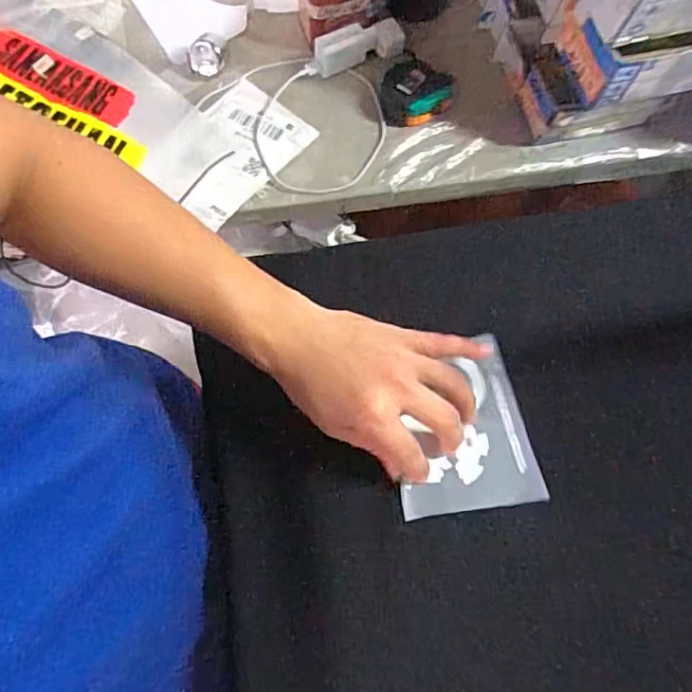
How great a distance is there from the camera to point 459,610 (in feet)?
1.65

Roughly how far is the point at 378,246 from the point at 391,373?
0.496ft

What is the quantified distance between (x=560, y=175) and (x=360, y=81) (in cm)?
27.3

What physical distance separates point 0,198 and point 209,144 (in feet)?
1.22

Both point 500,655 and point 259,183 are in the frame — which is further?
point 259,183

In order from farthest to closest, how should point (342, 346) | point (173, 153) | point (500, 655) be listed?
1. point (173, 153)
2. point (500, 655)
3. point (342, 346)

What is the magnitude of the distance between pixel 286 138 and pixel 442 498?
0.44 meters

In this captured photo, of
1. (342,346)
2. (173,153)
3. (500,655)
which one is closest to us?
(342,346)

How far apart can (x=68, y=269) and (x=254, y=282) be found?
124mm

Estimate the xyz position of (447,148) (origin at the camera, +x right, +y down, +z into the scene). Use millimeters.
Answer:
(121, -241, 664)

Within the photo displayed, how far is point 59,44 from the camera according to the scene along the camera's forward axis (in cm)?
69.1

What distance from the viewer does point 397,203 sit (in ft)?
2.23

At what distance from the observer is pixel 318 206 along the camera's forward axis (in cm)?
66.4

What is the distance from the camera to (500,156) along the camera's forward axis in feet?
2.19

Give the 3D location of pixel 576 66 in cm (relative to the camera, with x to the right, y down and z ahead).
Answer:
(24.1, -29.7, 57.8)

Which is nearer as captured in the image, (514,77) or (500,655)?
(500,655)

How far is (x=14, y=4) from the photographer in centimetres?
72.7

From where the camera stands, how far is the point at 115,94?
664 millimetres

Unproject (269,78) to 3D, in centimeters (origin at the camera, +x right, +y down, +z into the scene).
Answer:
(-9.8, -34.4, 68.0)

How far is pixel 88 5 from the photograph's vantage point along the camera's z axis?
2.350 ft

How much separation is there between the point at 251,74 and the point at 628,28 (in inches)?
16.79

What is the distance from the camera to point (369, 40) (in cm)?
66.8
